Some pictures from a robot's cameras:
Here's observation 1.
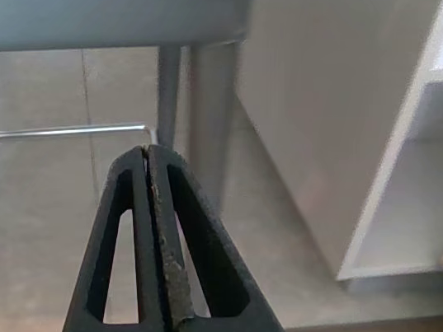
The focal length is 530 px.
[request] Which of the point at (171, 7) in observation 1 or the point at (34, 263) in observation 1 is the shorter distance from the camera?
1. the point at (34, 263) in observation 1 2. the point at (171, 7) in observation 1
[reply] 2.
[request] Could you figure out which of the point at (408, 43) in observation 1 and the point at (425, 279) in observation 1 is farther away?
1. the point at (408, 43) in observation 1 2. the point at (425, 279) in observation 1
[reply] 2.
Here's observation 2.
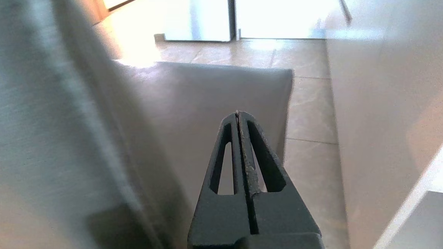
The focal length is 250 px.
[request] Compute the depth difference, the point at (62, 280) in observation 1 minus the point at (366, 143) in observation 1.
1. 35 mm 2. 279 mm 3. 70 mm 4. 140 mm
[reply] 4.
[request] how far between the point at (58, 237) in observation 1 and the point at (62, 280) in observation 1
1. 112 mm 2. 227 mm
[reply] 1.
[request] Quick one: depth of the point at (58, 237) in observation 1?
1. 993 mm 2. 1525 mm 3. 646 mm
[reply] 1.
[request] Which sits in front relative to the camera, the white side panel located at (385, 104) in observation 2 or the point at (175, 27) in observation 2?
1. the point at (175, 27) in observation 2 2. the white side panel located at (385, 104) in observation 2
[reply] 2.
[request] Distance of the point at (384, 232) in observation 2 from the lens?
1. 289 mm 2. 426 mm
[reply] 2.
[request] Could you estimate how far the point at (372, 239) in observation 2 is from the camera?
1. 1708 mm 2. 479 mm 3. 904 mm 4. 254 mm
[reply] 2.
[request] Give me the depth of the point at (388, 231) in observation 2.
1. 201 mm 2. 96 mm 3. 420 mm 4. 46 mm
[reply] 3.
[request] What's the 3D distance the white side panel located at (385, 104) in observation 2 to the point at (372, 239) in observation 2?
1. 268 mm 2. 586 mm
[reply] 1.
